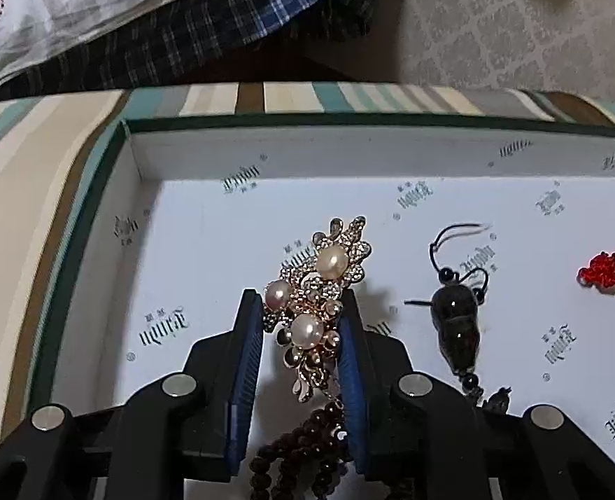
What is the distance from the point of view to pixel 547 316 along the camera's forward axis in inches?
6.02

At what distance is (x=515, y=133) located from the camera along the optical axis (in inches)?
6.88

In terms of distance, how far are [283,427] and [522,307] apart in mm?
101

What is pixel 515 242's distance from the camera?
0.173m

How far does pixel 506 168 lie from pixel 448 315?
92 millimetres

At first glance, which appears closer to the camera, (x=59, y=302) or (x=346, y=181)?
(x=59, y=302)

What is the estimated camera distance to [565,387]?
5.33 inches

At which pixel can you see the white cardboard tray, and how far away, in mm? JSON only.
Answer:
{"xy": [195, 180], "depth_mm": 185}

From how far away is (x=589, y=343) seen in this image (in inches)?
5.72

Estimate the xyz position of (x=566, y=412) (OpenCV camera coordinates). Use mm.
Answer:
(94, 63, 130)

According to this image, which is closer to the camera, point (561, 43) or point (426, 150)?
point (426, 150)

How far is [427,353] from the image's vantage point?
144 millimetres

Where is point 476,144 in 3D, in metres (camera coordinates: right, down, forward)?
(0.076, -0.046, 0.179)

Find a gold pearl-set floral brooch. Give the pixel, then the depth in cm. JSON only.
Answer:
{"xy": [317, 299], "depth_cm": 11.4}

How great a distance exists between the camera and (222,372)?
0.272 ft

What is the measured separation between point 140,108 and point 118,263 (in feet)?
0.428

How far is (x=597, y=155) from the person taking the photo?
0.186m

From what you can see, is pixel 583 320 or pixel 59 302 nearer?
pixel 59 302

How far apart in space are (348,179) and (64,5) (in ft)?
1.275
